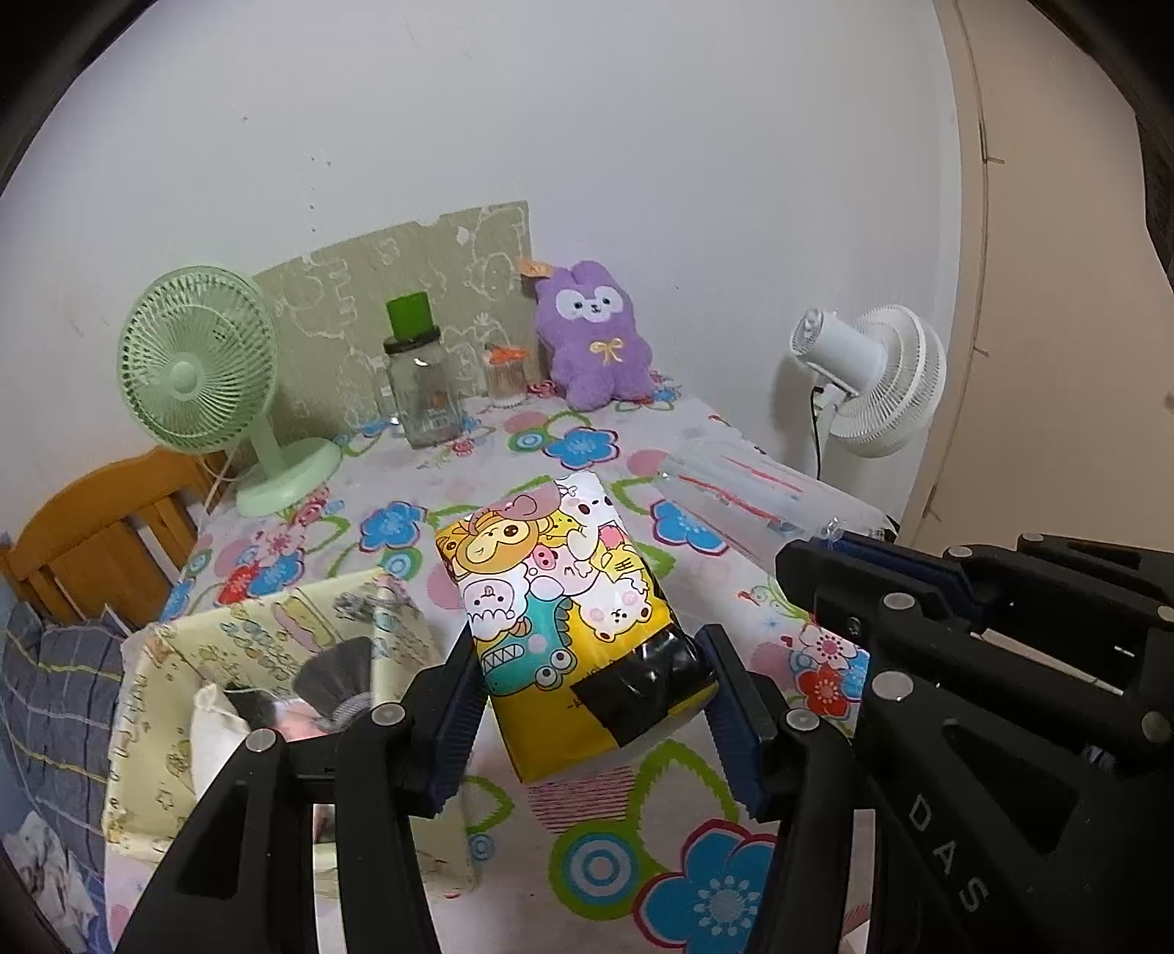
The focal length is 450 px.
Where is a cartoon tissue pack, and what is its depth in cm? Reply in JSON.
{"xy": [588, 664], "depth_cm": 9.7}
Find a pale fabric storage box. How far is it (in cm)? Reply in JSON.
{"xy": [258, 643], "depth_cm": 21.3}
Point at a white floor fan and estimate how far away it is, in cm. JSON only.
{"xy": [882, 362], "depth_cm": 61.6}
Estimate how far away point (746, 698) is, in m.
0.083
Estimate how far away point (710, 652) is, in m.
0.102
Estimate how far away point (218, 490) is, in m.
0.542
